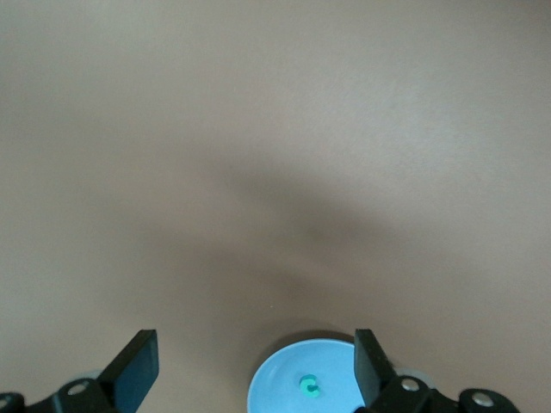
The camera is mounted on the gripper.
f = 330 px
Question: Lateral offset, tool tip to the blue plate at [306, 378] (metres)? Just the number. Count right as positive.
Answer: 0.044

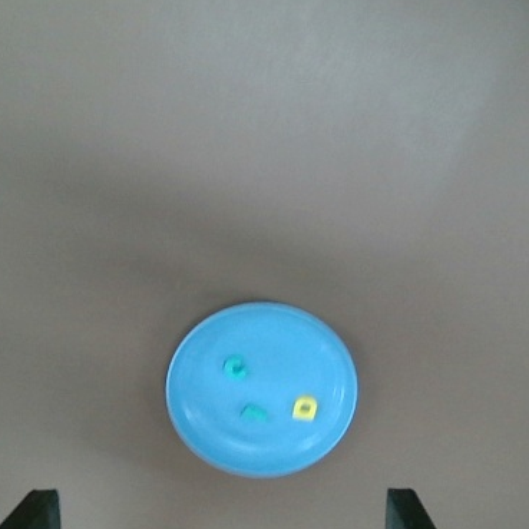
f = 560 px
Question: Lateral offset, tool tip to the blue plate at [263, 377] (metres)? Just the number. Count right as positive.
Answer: 0.013

